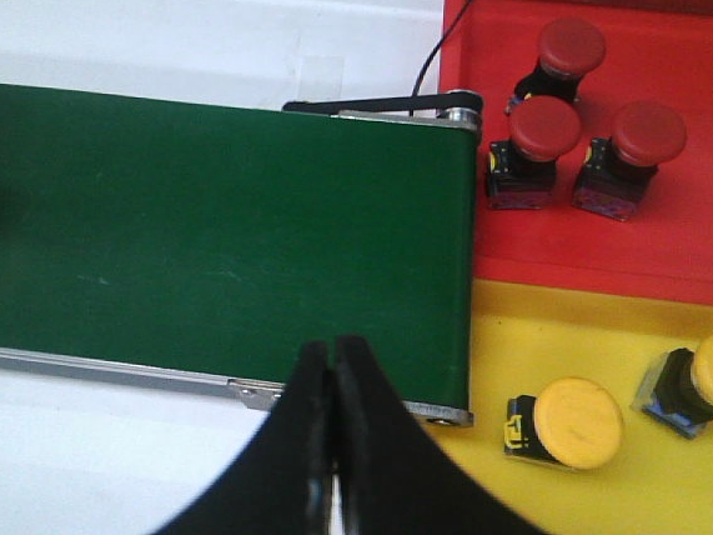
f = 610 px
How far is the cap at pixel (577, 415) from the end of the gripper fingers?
191 millimeters, roughly.
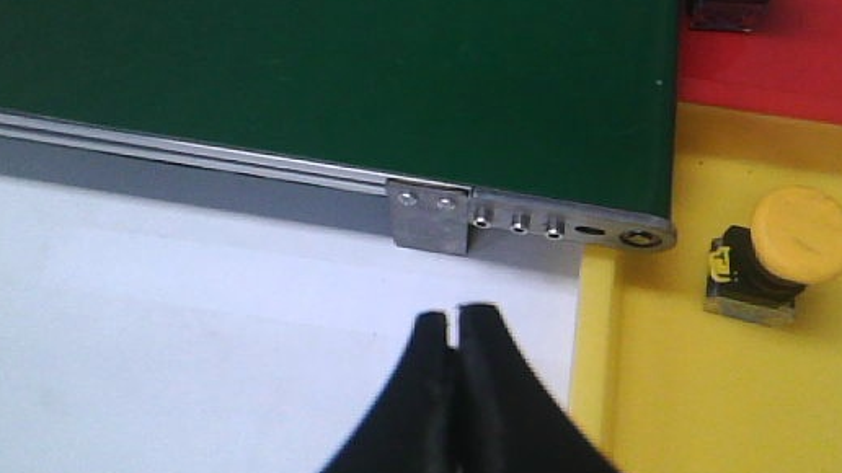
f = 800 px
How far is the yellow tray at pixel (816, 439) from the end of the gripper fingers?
277 millimeters, roughly.
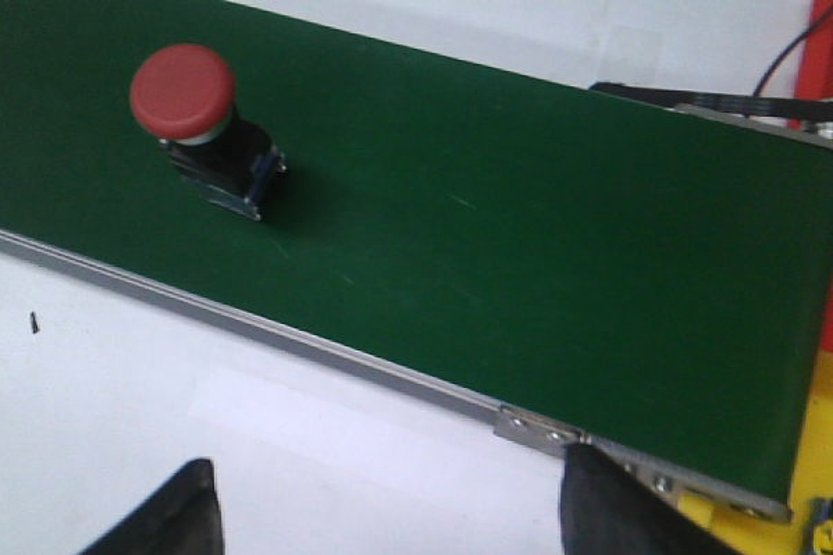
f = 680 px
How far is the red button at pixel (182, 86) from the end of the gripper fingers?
178 millimeters, roughly.
